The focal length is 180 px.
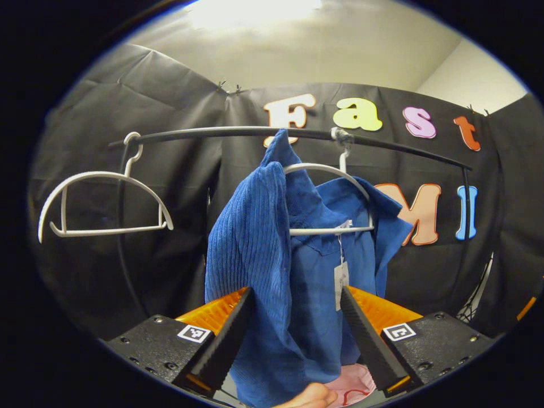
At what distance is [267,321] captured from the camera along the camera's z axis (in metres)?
0.121

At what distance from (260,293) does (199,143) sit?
29.74 inches

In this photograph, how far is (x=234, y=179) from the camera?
0.782 metres

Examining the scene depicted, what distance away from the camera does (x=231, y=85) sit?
0.882 meters

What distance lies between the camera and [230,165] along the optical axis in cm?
79.2

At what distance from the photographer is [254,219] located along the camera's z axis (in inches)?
5.38

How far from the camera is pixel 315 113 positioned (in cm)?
72.8

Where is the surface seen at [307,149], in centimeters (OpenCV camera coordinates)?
(14.4, -26.0, 72.0)

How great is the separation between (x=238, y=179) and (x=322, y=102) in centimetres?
58.1

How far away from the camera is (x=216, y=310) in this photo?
0.099m

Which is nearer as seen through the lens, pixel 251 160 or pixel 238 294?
pixel 238 294

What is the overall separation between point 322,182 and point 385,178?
26.1cm

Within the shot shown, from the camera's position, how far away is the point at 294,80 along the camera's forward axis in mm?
1307

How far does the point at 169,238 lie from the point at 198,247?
17.5cm

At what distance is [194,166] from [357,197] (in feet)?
2.113

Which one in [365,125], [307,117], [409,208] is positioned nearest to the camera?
[409,208]

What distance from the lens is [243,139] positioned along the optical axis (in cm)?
80.3

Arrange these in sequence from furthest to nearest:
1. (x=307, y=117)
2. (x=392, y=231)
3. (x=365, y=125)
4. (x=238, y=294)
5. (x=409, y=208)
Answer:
(x=307, y=117), (x=365, y=125), (x=409, y=208), (x=392, y=231), (x=238, y=294)

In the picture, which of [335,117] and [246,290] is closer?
[246,290]

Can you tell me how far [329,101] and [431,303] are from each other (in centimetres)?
121.0

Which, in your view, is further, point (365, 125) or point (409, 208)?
point (365, 125)

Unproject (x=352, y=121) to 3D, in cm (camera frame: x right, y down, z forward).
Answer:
(34.2, -42.0, 66.8)

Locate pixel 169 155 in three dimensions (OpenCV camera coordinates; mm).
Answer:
(-386, -201, 575)
